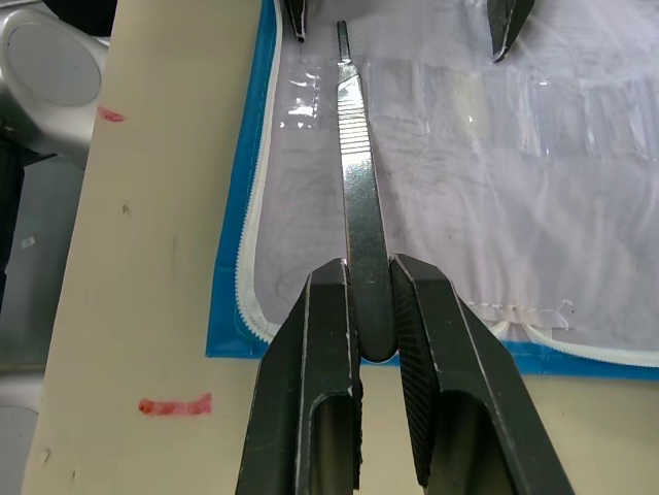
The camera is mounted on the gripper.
<question>Less than 70 millimetres between the lens and the slim metal instrument at x=355, y=197?</question>
<answer>no</answer>
<question>Camera-to-spot at x=471, y=152 range?</question>
<answer>149 millimetres from the camera.</answer>
<question>Depth estimate for the spot at x=586, y=41, please.</question>
<answer>Estimated at 161 millimetres.</answer>
<question>what is distance of the spot at x=331, y=375 to the camera</question>
<answer>It's roughly 61 millimetres from the lens.</answer>
